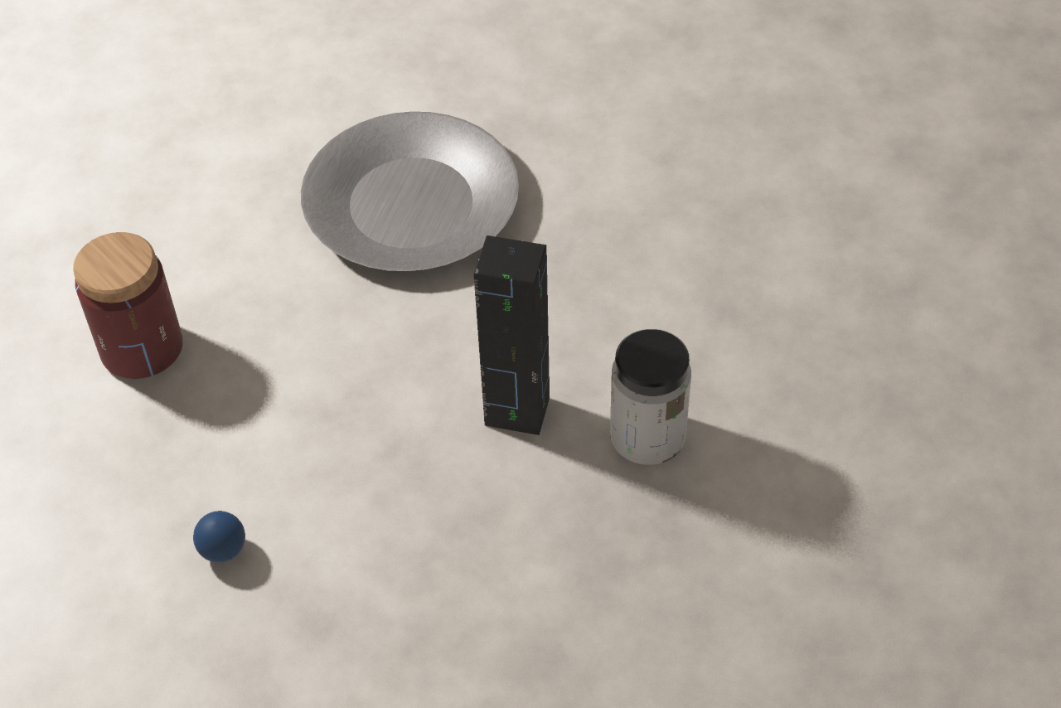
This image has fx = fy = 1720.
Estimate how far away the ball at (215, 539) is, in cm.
125.7
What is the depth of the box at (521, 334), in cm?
134.6
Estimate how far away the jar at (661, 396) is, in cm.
130.1
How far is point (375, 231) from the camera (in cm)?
151.2
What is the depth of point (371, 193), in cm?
154.0
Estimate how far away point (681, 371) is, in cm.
128.2
